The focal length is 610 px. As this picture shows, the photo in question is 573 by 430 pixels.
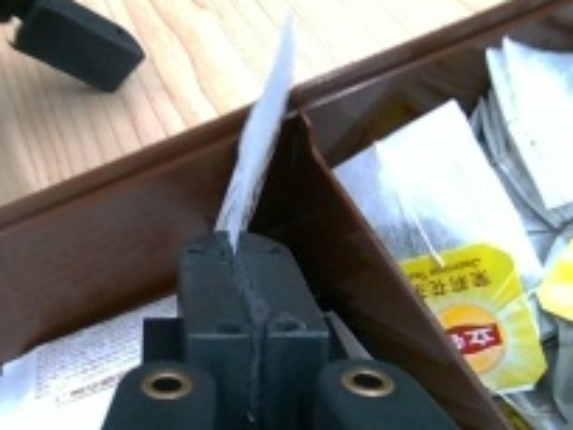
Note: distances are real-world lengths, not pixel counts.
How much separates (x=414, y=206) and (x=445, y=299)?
0.87 inches

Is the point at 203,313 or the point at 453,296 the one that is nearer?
the point at 203,313

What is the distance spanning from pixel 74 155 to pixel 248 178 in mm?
98

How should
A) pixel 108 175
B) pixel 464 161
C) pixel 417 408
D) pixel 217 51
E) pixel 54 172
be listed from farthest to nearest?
pixel 217 51, pixel 54 172, pixel 464 161, pixel 108 175, pixel 417 408

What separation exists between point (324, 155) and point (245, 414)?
0.08 m

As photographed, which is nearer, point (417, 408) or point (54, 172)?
point (417, 408)

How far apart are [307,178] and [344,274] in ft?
0.08

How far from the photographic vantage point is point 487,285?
0.453ft

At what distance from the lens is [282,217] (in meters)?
0.16

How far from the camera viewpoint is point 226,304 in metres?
0.09

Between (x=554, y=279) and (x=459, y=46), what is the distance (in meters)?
0.06

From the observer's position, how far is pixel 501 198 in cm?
14.5

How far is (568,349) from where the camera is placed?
13.8cm

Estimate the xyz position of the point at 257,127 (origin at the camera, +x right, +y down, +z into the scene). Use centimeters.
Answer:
(-0.6, -1.8, 12.6)

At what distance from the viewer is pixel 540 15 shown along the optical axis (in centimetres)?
15.6

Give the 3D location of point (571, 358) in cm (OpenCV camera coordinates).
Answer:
(5.8, 3.0, 13.9)

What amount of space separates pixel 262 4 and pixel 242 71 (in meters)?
0.04

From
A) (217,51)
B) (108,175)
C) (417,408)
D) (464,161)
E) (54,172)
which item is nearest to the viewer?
(417,408)

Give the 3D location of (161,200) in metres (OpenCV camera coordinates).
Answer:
(-0.028, -0.003, 0.135)

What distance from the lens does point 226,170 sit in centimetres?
13.3

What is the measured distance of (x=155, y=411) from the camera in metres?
0.06

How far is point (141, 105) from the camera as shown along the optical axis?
21.5 centimetres

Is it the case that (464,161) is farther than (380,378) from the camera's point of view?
Yes
